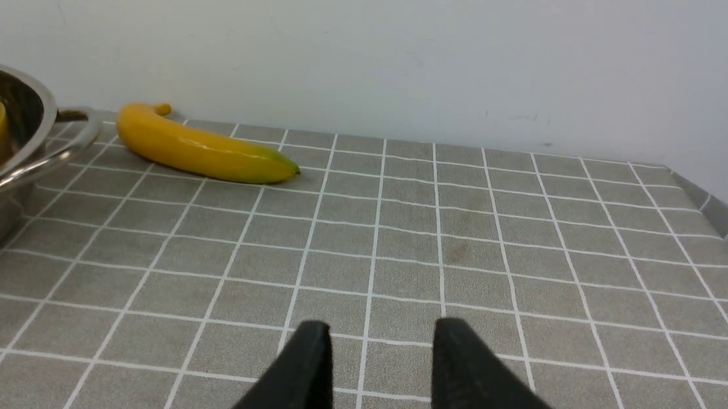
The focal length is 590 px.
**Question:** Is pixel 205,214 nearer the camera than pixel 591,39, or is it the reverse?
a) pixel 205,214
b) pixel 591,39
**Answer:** a

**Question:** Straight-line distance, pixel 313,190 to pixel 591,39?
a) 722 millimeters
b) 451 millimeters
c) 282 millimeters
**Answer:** c

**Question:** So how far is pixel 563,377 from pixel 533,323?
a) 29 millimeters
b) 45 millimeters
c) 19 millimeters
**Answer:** b

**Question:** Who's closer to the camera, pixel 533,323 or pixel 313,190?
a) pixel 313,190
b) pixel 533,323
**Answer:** b

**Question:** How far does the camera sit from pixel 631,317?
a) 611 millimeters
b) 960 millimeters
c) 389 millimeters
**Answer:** c

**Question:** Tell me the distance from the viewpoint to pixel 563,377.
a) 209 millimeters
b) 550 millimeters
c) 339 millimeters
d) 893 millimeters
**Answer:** c

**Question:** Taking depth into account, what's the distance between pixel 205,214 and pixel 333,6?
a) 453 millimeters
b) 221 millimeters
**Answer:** b

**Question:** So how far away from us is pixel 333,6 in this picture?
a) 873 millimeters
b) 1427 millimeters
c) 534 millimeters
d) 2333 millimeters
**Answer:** c

